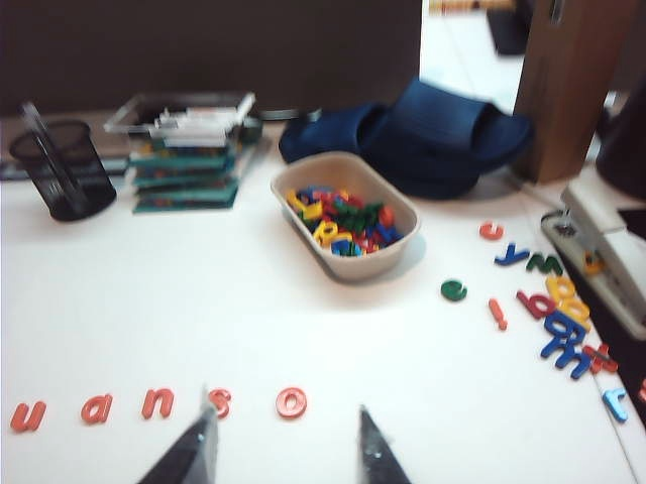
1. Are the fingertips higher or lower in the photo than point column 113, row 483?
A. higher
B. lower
A. higher
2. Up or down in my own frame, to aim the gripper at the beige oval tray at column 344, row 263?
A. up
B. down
B. down
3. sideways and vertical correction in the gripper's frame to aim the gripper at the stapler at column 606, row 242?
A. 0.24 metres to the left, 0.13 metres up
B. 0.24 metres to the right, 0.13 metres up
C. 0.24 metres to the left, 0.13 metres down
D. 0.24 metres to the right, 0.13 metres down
D. 0.24 metres to the right, 0.13 metres down
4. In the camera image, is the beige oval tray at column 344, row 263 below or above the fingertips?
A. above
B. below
A. above
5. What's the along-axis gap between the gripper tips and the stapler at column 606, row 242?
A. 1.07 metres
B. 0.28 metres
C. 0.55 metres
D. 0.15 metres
B. 0.28 metres
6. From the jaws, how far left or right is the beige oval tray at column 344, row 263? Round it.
0.02 metres to the right
